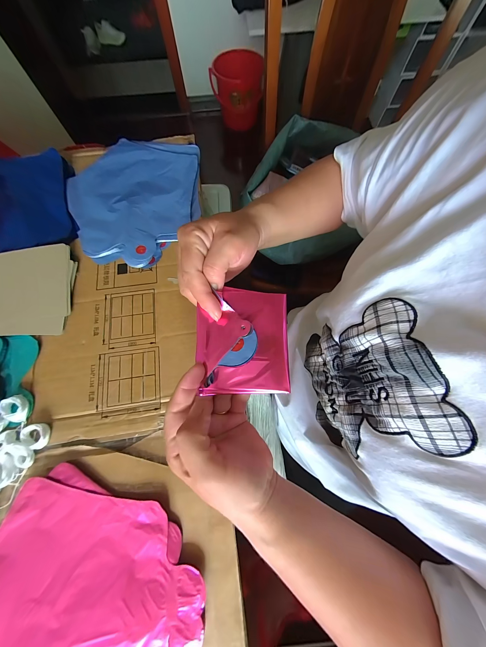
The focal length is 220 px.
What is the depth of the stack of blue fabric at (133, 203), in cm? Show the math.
Endpoints: (67, 203), (200, 203)
True size ≈ 22.4 cm
Size in the image = 200 − 67 = 133 px
Depth = focal length × true size / size in the image = 220 × 22.4 / 133 = 37.1 cm
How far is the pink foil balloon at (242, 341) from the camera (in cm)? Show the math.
Endpoints: (241, 289), (241, 394)
True size ≈ 9.7 cm
Size in the image = 394 − 289 = 105 px
Depth = focal length × true size / size in the image = 220 × 9.7 / 105 = 20.3 cm
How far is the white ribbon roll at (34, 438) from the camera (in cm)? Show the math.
Endpoints: (19, 436), (50, 436)
True size ≈ 3.8 cm
Size in the image = 50 − 19 = 31 px
Depth = focal length × true size / size in the image = 220 × 3.8 / 31 = 27.0 cm
